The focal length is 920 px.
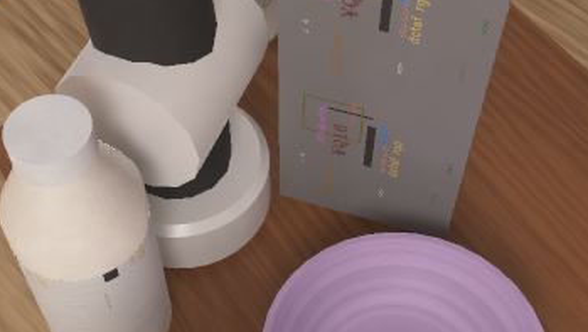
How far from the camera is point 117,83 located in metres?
0.333

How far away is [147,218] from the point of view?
1.124ft

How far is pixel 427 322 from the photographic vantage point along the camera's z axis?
0.407 metres

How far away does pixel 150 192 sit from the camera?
0.408 metres

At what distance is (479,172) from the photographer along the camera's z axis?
18.12 inches

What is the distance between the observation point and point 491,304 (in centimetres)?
39.5

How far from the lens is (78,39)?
0.515 metres

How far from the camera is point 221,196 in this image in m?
0.408
